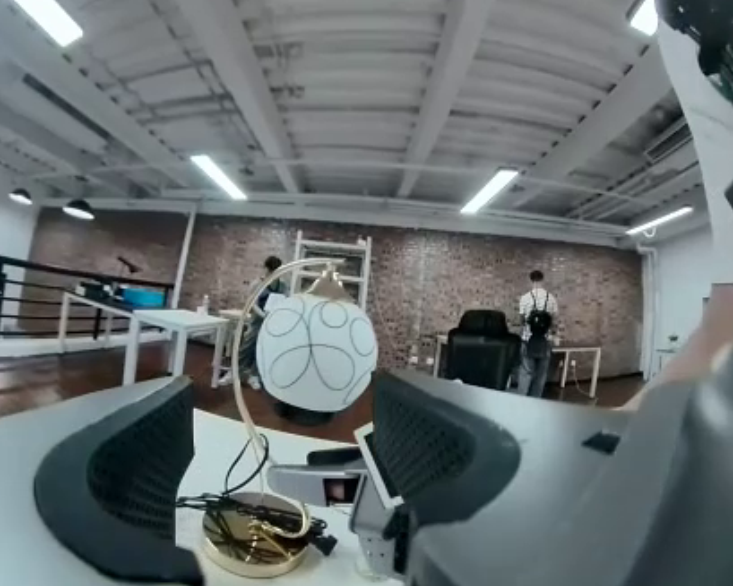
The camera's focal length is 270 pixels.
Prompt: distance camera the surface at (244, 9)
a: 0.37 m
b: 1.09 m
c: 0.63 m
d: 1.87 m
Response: b

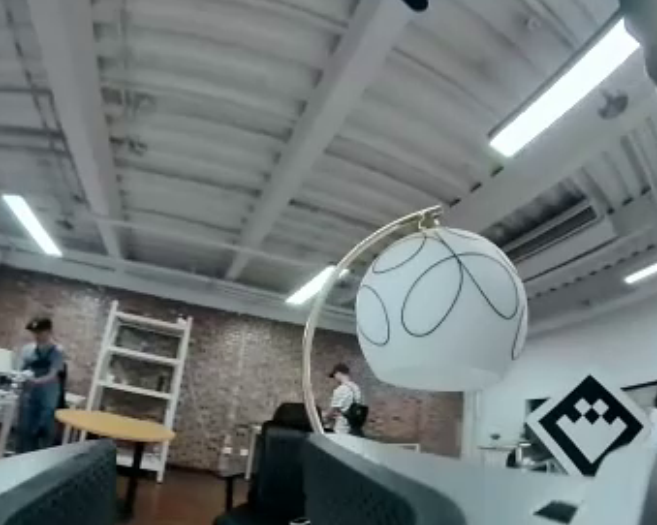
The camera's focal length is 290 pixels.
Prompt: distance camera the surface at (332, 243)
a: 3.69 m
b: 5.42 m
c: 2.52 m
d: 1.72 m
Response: a

